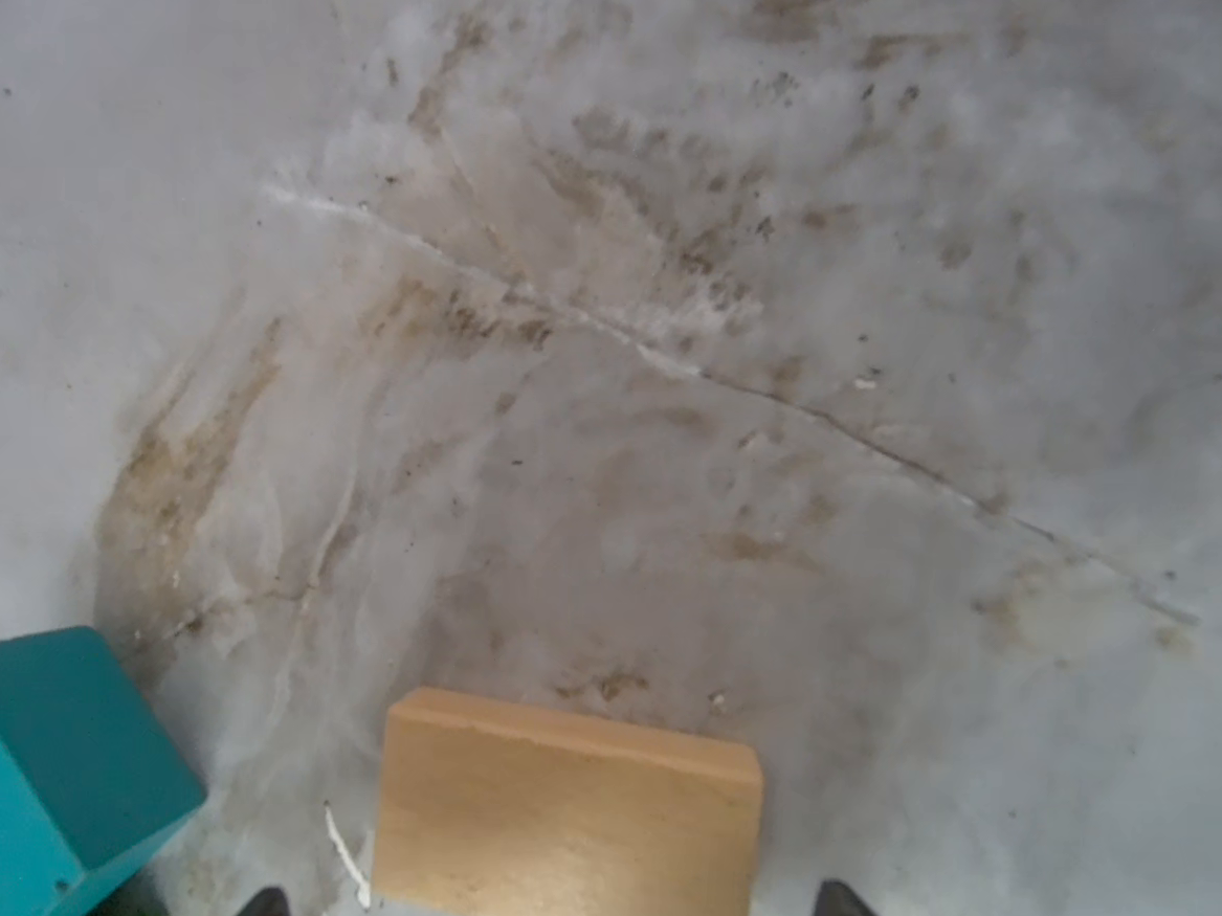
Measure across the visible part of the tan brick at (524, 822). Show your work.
Actual span ≈ 5.9 cm
Edge pixels: (378, 796), (757, 865)
Span in pixels = √((757 − 378)² + (865 − 796)²) = 385 px
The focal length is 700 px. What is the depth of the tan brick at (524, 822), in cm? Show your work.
Depth = focal length × actual span ÷ span in pixels = 700 × 5.9 ÷ 385 = 10.7 cm
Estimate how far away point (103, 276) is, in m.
0.139
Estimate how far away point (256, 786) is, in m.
0.134
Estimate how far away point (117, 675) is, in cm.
13.6
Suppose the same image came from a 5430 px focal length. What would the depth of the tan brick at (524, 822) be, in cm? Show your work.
Depth = focal length × actual span ÷ span in pixels = 5430 × 5.9 ÷ 385 = 83.2 cm
